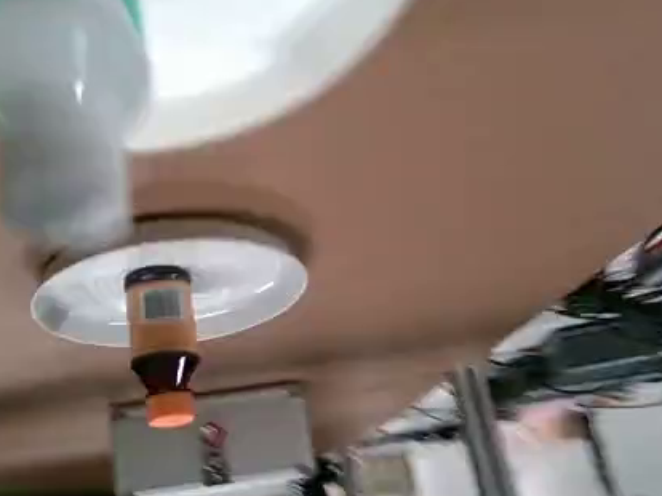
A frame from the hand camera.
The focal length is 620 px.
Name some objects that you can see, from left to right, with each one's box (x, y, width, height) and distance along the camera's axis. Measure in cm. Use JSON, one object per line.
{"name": "white plate", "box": [30, 229, 277, 118], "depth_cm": 44.8}
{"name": "orange bottle", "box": [125, 266, 75, 161], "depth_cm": 39.0}

